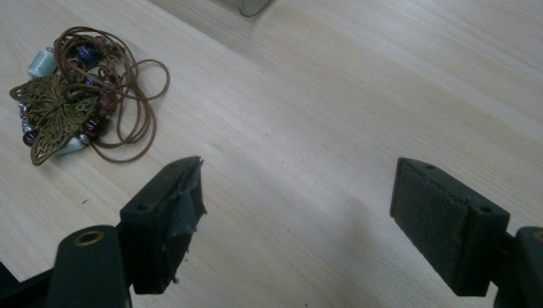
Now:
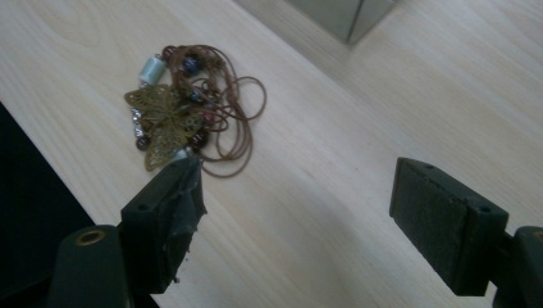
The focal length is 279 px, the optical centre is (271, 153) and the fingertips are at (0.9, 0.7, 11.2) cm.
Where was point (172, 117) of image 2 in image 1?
[61, 105]
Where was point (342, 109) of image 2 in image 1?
[248, 79]
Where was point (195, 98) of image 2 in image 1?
[88, 84]
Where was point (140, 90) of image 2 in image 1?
[27, 83]
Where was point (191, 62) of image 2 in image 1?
[85, 51]
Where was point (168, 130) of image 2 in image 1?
[57, 119]
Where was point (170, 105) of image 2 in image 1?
[60, 94]
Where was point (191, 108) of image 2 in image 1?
[82, 93]
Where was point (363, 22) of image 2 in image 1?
out of view
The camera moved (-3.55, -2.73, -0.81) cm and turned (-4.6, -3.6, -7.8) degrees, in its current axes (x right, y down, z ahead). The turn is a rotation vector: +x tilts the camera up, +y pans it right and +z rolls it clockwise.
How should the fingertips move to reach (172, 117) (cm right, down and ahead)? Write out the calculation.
Match in image 1: (61, 105)
Lens distortion: small
Without the rotation = (61, 105) rotated by (4.6, 3.6, 7.8) degrees = (93, 58)
Shift in x = 93 − 172 = -79 px
Pixels from centre = 93 − 271 = -178 px
Depth = (focal length × move right − pixels from centre × move ahead) ÷ shift = (279 × (-3.55) − (-178) × (-0.81)) ÷ (-79) = (-990.45 − 144.18) ÷ (-79) = -1134.63 ÷ (-79) = 14.4 cm
Right of the camera = (x − centre x) × depth ÷ focal length = (172 − 271) × 14.4 ÷ 279 = -5.1 cm
Down from the camera = (y − centre y) × depth ÷ focal length = (117 − 153) × 14.4 ÷ 279 = -1.9 cm
Offset = (right, down, depth) − fingertips = (-5.1, -1.9, 14.4) − (0.9, 0.7, 11.2) = (-6.0, -2.6, 3.2) cm
Would closing now pinch that exact spot? no
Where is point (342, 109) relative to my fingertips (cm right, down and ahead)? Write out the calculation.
Match in image 1: (248, 79)
Lens distortion: small
Without the rotation = (248, 79) rotated by (4.6, 3.6, 7.8) degrees = (277, 53)
Shift in x = 277 − 342 = -65 px
Pixels from centre = 277 − 271 = 6 px
Depth = (focal length × move right − pixels from centre × move ahead) ÷ shift = (279 × (-3.55) − 6 × (-0.81)) ÷ (-65) = (-990.45 − (-4.86)) ÷ (-65) = -985.59 ÷ (-65) = 15.2 cm
Right of the camera = (x − centre x) × depth ÷ focal length = (342 − 271) × 15.2 ÷ 279 = 3.9 cm
Down from the camera = (y − centre y) × depth ÷ focal length = (109 − 153) × 15.2 ÷ 279 = -2.4 cm
Offset = (right, down, depth) − fingertips = (3.9, -2.4, 15.2) − (0.9, 0.7, 11.2) = (3.0, -3.1, 4.0) cm
Would closing now pinch that exact spot? no
